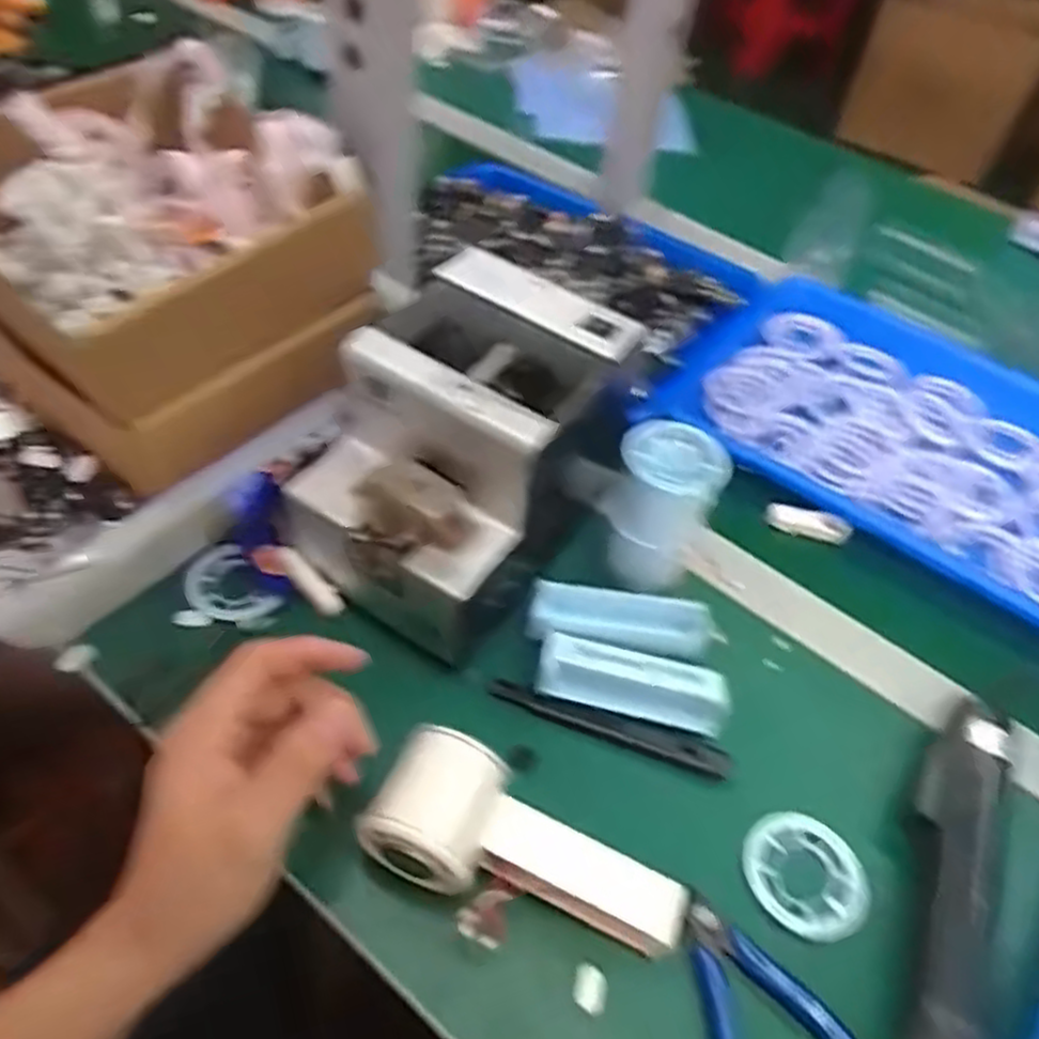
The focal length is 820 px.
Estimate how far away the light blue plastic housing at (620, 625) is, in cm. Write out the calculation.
Edges: (528, 608), (712, 633)
Actual size ≈ 11.1 cm
Apparent size = sqrt((712 - 528)^2 + (633 - 608)^2) = 186 px
Depth = focal length * actual size / apparent size = 820 * 11.1 / 186 = 48.9 cm
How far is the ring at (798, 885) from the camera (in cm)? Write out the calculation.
Edges: (803, 813), (804, 940)
Actual size ≈ 6.6 cm
Apparent size = sqrt((804 - 803)^2 + (940 - 813)^2) = 127 px
Depth = focal length * actual size / apparent size = 820 * 6.6 / 127 = 42.6 cm
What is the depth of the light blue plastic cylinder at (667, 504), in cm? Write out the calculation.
Edges: (693, 425), (616, 579)
Actual size ≈ 10.6 cm
Apparent size = sqrt((693 - 616)^2 + (579 - 425)^2) = 172 px
Depth = focal length * actual size / apparent size = 820 * 10.6 / 172 = 50.5 cm
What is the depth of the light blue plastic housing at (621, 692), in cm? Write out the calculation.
Edges: (538, 660), (731, 709)
Actual size ≈ 11.3 cm
Apparent size = sqrt((731 - 538)^2 + (709 - 660)^2) = 199 px
Depth = focal length * actual size / apparent size = 820 * 11.3 / 199 = 46.6 cm
